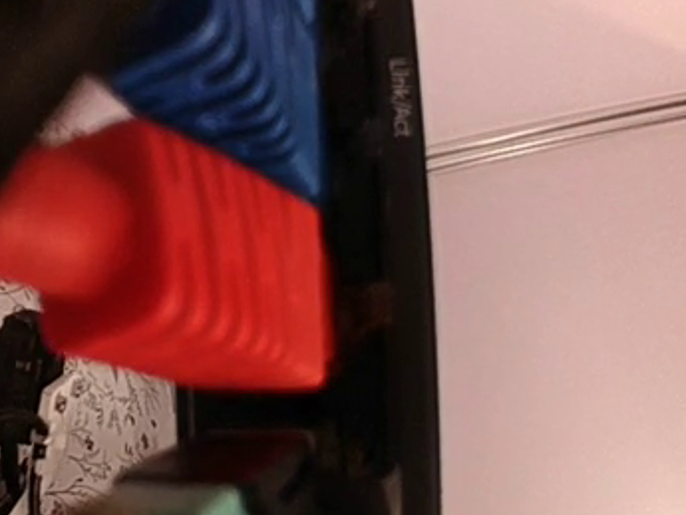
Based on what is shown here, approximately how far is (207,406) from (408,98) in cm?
4.2

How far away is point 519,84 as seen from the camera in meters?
0.781

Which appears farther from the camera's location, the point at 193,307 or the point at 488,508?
the point at 488,508

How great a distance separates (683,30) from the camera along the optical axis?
72.0cm

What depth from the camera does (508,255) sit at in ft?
2.818

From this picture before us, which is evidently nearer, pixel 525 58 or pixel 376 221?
pixel 376 221

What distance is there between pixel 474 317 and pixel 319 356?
789 mm

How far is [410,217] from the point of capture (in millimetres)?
74

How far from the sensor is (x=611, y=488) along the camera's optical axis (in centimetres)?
75.2

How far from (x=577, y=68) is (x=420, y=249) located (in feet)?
2.561

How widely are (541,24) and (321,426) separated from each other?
69.0cm

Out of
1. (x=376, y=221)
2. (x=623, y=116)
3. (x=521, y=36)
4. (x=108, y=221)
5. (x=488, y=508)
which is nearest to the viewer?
(x=108, y=221)

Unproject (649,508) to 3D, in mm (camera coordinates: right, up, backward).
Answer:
(380, -304, -738)

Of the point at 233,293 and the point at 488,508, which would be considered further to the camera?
the point at 488,508

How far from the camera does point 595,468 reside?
2.500ft

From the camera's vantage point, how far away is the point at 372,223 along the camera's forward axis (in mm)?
75

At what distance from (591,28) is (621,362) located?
40.8 centimetres

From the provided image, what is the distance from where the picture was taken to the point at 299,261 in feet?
0.221

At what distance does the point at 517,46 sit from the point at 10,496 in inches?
25.67

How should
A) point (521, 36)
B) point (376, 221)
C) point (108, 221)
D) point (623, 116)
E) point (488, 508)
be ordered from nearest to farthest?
1. point (108, 221)
2. point (376, 221)
3. point (521, 36)
4. point (488, 508)
5. point (623, 116)

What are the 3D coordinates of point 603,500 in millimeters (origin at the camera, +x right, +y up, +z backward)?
(320, -292, -748)

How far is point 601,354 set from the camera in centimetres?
80.6

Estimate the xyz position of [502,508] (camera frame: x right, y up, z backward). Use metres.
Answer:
(0.193, -0.299, -0.760)
